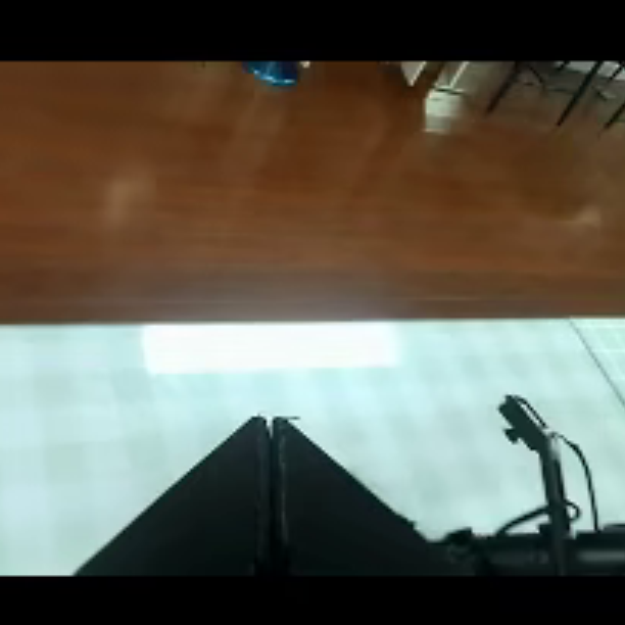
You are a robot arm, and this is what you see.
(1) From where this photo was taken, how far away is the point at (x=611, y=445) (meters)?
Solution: Approx. 0.980 meters
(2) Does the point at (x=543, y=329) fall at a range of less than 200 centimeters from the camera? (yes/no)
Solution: Yes
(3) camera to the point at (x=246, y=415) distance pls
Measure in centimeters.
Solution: Approx. 77.0 centimeters
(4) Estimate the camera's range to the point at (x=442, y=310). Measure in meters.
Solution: Approx. 1.003 meters
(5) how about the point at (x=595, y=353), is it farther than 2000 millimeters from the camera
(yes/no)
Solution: No
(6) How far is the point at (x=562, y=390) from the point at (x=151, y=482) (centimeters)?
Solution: Approx. 59.4 centimeters
